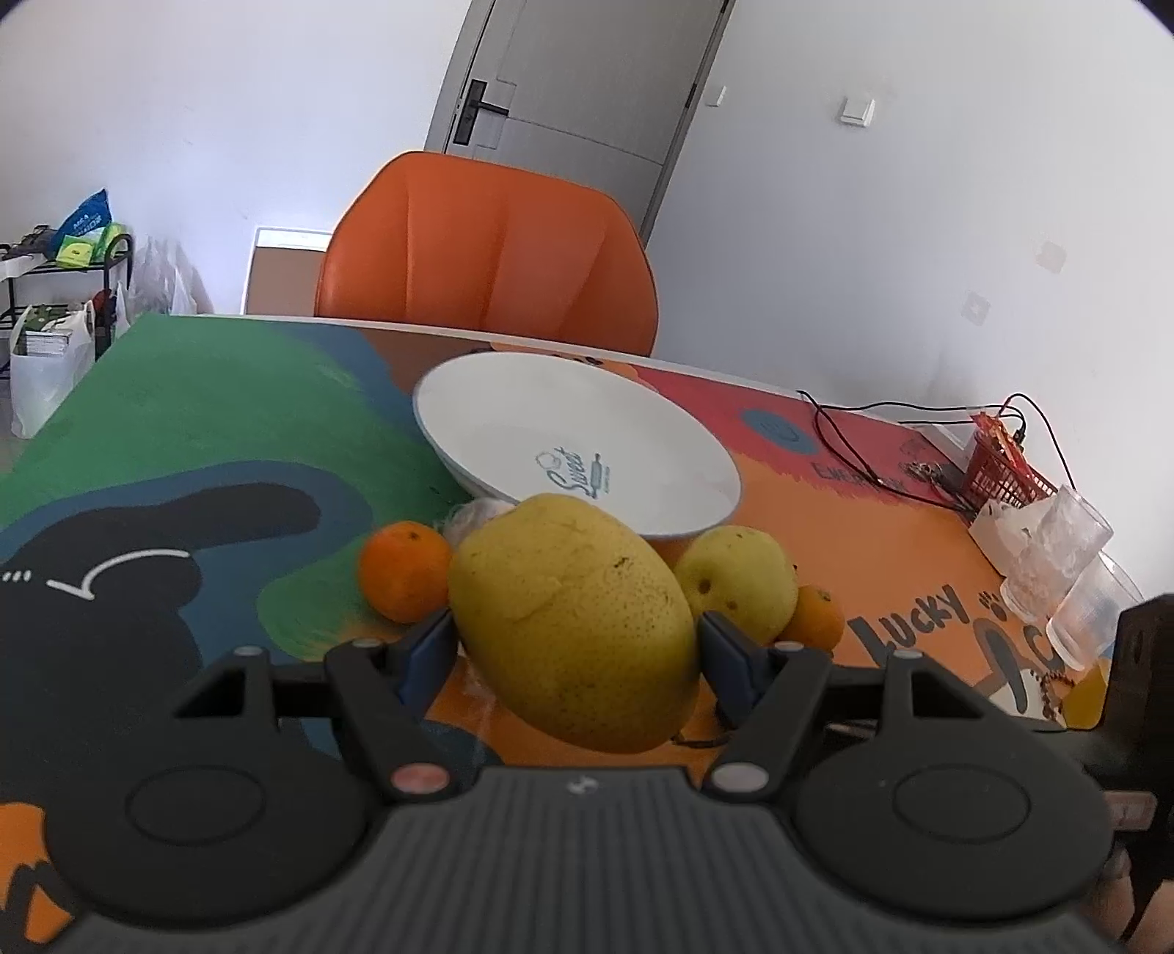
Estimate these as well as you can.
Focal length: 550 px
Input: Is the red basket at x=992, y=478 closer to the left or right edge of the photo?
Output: Right.
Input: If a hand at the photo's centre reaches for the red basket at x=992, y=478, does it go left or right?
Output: Right.
